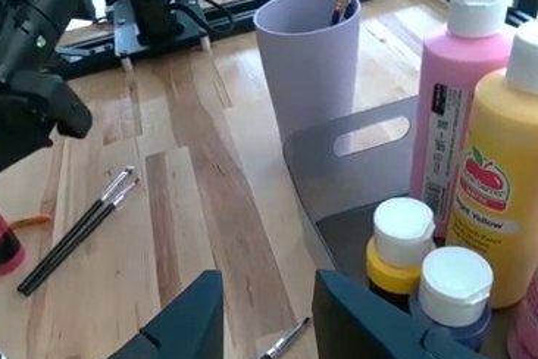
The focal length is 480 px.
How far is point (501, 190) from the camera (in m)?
0.225
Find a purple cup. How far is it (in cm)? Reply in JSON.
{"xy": [306, 47], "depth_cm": 33.8}
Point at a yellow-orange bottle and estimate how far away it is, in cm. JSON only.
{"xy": [535, 106], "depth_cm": 19.9}
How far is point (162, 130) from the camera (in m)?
0.502
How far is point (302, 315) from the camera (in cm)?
31.1
